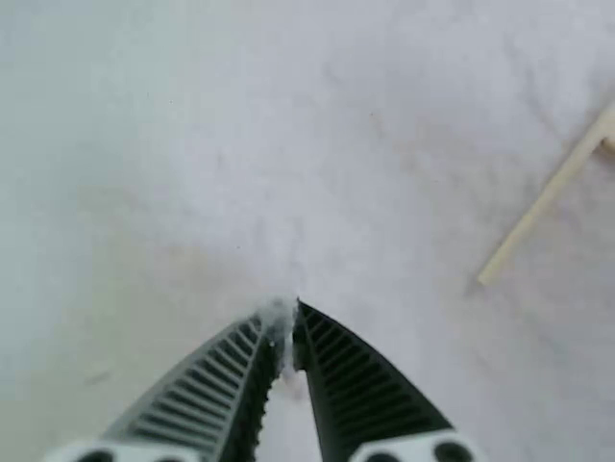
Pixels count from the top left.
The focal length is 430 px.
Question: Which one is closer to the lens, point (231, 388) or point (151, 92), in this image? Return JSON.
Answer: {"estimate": "point (231, 388)"}

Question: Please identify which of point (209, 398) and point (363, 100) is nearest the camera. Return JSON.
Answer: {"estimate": "point (209, 398)"}

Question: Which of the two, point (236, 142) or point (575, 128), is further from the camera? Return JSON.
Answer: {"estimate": "point (236, 142)"}

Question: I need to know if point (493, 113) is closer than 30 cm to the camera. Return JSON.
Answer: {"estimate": true}

